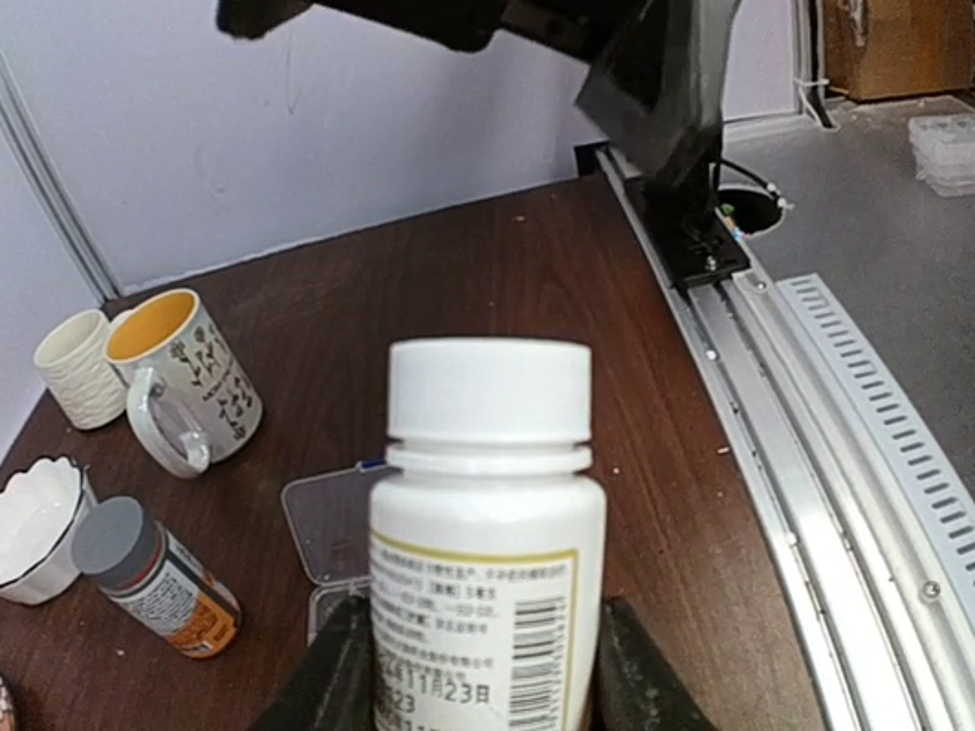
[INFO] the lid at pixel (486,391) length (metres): 0.026
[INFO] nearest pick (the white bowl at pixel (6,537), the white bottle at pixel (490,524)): white bottle
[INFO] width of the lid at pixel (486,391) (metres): 0.013
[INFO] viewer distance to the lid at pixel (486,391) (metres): 0.074
